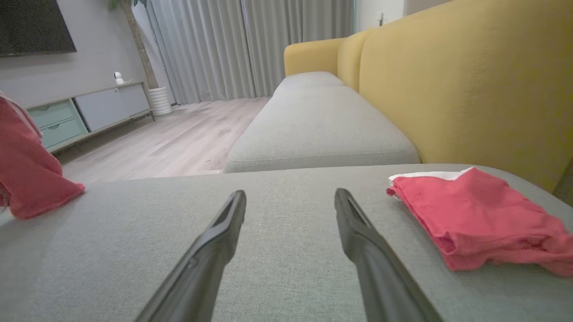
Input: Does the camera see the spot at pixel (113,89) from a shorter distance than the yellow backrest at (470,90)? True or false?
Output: false
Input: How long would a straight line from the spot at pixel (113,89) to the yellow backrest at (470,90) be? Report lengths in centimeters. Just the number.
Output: 287.3
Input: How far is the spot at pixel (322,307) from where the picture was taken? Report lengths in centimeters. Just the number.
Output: 19.3
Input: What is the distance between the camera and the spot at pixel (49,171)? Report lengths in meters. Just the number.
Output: 0.421
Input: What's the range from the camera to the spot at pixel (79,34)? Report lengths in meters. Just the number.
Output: 2.133
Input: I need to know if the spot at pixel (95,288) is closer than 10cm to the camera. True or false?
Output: false
